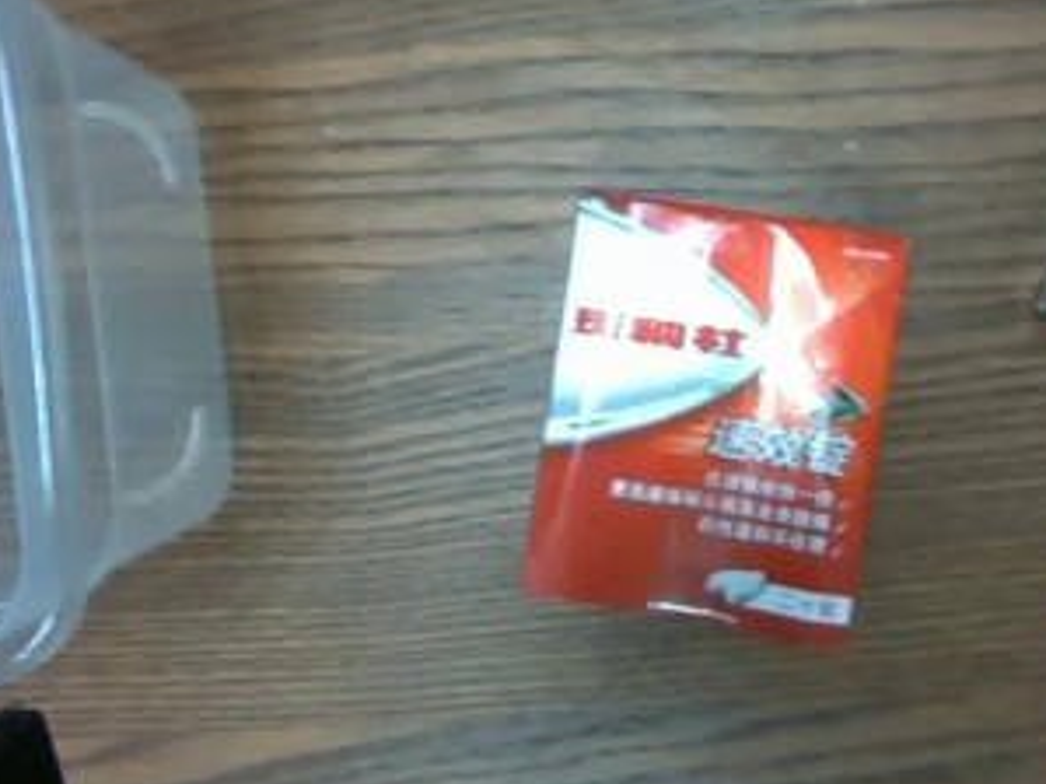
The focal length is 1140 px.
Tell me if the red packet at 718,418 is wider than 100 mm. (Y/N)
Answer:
N
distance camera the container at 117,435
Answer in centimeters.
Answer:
Estimated at 21.5 cm.
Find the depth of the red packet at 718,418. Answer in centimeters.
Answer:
Roughly 23.7 cm from the viewpoint.
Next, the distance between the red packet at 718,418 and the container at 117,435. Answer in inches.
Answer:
Straight line: 4.7 in.
